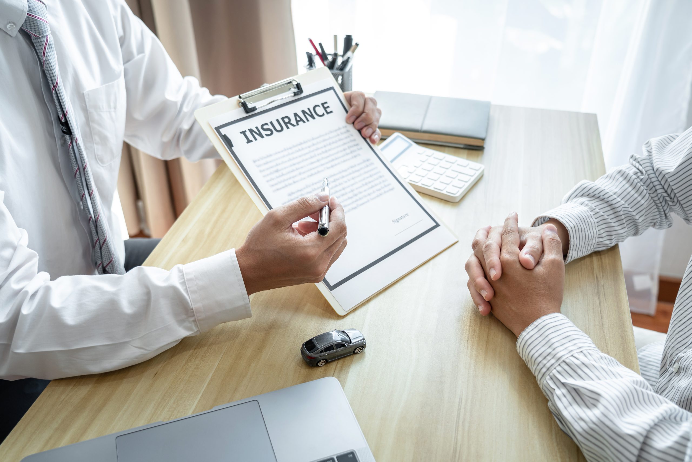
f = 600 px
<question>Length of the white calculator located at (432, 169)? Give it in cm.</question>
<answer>14.0 cm</answer>
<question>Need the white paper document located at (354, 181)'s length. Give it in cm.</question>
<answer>28.3 cm</answer>
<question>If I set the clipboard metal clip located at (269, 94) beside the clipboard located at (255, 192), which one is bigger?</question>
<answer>the clipboard</answer>
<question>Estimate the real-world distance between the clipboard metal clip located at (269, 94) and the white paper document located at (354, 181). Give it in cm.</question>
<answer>15.1 cm</answer>
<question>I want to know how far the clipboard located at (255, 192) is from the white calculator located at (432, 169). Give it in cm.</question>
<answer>28.5 cm</answer>
